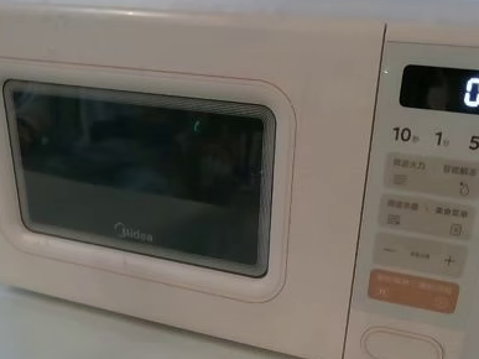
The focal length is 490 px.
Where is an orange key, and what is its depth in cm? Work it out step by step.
Pixel: (417, 290)
Endpoints: (369, 283), (457, 299)
Size in the image = √((457 - 369)² + (299 - 283)²) = 89 px
Physical size ≈ 5.8 cm
Depth = focal length × physical size / size in the image = 490 × 5.8 / 89 = 31.9 cm
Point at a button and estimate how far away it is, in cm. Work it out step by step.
Pixel: (402, 348)
Endpoints: (362, 340), (442, 356)
Size in the image = √((442 - 362)² + (356 - 340)²) = 82 px
Physical size ≈ 5.6 cm
Depth = focal length × physical size / size in the image = 490 × 5.6 / 82 = 33.5 cm
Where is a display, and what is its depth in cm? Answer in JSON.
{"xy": [448, 88], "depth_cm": 27.5}
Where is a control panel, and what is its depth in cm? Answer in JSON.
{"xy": [433, 212], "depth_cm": 30.2}
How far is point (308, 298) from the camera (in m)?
0.352
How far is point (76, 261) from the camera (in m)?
0.414
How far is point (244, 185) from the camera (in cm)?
34.3
